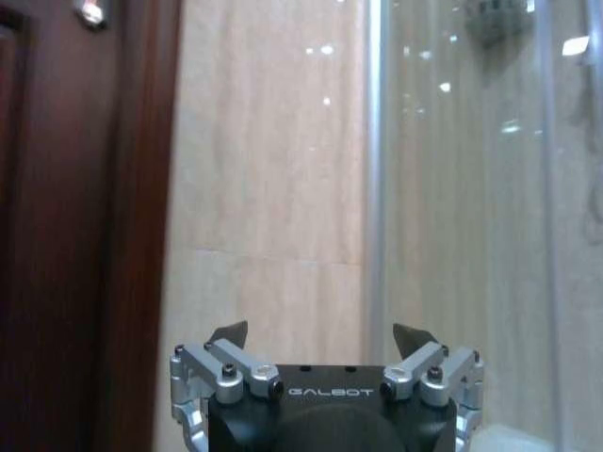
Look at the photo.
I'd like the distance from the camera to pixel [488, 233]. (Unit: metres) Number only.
1.290
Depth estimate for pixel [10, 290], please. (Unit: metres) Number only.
0.467
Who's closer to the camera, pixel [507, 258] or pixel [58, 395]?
pixel [58, 395]
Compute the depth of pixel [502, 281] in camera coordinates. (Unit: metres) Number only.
1.271
